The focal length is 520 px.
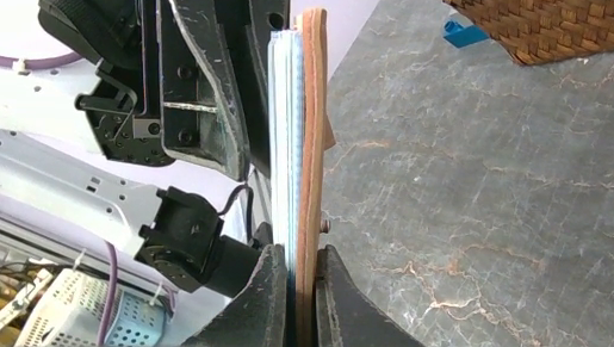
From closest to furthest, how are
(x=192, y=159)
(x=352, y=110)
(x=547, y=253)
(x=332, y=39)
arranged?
(x=192, y=159) → (x=547, y=253) → (x=352, y=110) → (x=332, y=39)

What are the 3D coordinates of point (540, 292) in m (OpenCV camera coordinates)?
(0.121, 0.062, 0.264)

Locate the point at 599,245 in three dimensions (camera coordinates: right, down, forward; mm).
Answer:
(143, 35, 249)

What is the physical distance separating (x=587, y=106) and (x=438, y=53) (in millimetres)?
216

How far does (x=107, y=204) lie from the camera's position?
19.78 inches

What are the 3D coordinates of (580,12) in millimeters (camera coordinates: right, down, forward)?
(151, -89, 286)

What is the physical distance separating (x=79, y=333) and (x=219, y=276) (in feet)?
1.323

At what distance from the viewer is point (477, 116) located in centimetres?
39.0

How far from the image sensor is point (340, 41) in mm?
812

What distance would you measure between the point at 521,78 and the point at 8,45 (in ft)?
2.229

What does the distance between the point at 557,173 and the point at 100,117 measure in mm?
303

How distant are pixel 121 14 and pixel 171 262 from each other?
27.5 cm

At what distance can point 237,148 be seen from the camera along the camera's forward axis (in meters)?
0.191

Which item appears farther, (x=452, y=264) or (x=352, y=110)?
(x=352, y=110)

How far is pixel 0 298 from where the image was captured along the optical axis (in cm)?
85.1

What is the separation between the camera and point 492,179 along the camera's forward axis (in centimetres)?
34.1

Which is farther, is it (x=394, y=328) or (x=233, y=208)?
(x=233, y=208)

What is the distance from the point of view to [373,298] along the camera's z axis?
1.280 feet

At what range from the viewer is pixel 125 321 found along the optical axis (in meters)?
0.838

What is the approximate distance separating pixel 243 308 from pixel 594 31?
0.939 feet

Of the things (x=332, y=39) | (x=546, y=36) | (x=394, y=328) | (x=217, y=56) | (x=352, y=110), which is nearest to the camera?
(x=394, y=328)

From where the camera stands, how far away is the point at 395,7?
2.190 ft

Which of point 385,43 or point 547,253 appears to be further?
point 385,43
